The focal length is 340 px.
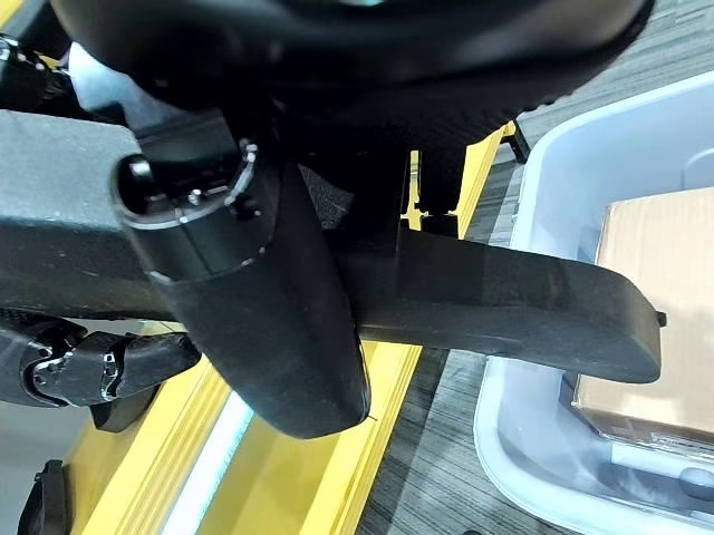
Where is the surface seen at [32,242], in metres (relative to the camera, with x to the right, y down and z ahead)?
(-0.072, -0.008, 0.075)

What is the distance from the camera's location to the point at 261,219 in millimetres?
62

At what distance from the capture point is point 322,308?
8.0 centimetres

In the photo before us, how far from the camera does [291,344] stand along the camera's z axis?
80 millimetres

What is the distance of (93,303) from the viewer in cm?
9.2

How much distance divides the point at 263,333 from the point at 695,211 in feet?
1.496

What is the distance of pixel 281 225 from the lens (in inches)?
2.63

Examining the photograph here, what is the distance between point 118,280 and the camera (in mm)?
82

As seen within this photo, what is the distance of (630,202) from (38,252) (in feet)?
1.653

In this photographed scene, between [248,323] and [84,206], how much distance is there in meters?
0.041

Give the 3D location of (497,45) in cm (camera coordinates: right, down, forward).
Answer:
(1.9, -3.1, 4.5)

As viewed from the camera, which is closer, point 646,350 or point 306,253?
point 306,253

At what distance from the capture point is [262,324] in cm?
7.5

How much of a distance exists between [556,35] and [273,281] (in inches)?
2.34

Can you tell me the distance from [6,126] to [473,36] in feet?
0.345

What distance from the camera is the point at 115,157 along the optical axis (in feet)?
0.235

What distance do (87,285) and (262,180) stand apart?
2.34 inches

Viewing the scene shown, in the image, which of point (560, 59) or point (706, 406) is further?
point (706, 406)

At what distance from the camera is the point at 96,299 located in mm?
89

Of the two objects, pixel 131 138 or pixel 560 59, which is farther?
pixel 131 138

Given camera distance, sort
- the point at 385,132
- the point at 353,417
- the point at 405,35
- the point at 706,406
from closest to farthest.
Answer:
1. the point at 405,35
2. the point at 385,132
3. the point at 353,417
4. the point at 706,406

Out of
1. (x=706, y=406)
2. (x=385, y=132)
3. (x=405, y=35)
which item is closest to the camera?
(x=405, y=35)

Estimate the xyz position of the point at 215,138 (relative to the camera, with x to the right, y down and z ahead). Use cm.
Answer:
(-2.3, -2.3, 5.6)
